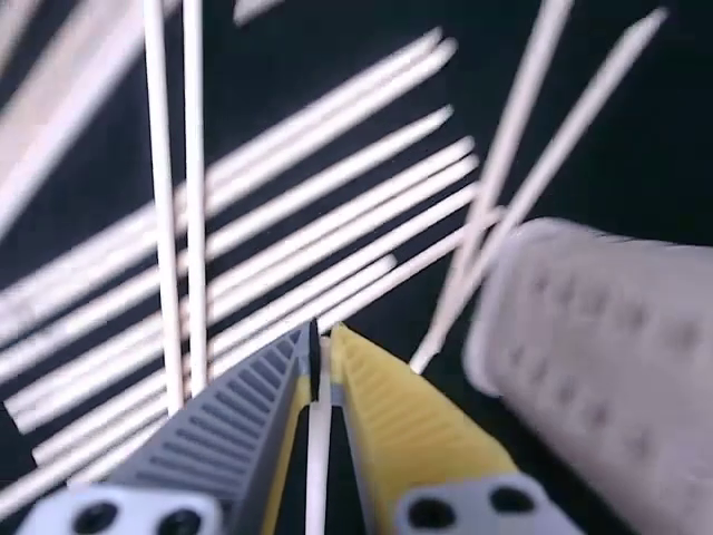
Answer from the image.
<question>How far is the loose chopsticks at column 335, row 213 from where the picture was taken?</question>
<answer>7.4 in</answer>
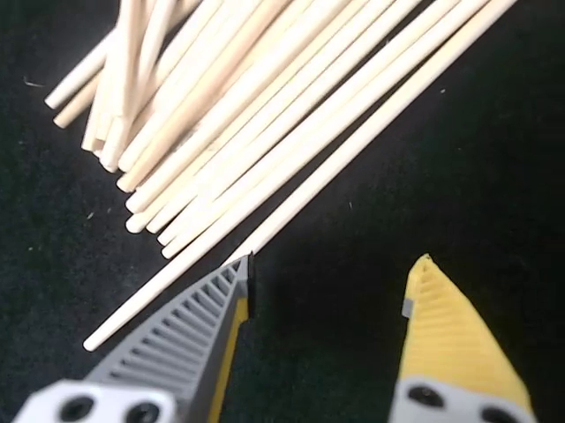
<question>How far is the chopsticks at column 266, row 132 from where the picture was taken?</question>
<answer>5.4 in</answer>
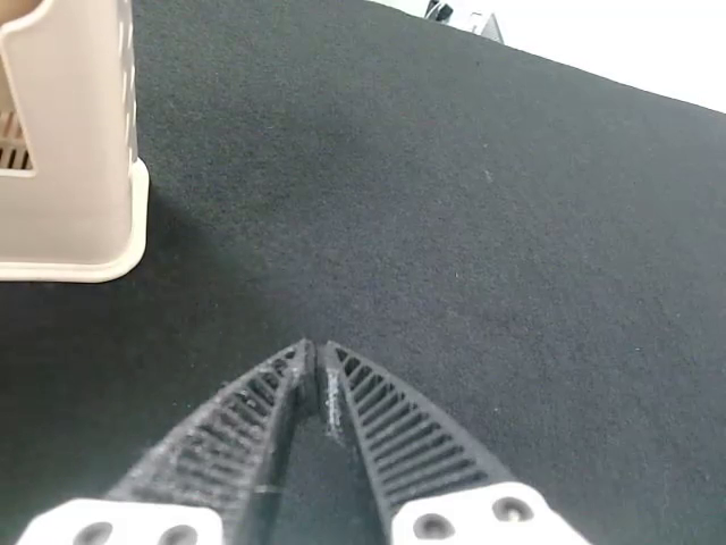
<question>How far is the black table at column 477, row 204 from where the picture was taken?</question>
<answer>11.0 in</answer>
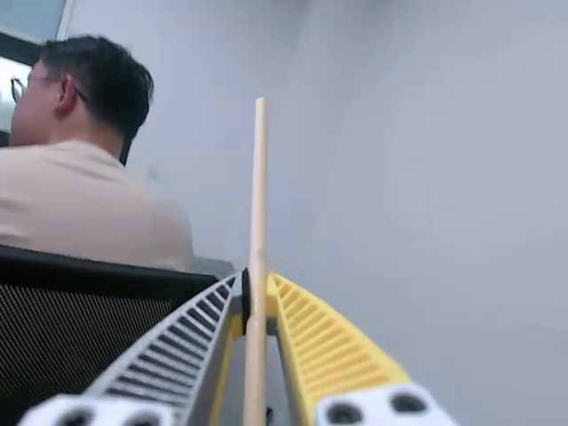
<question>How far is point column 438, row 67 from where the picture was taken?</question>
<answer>38.8 in</answer>
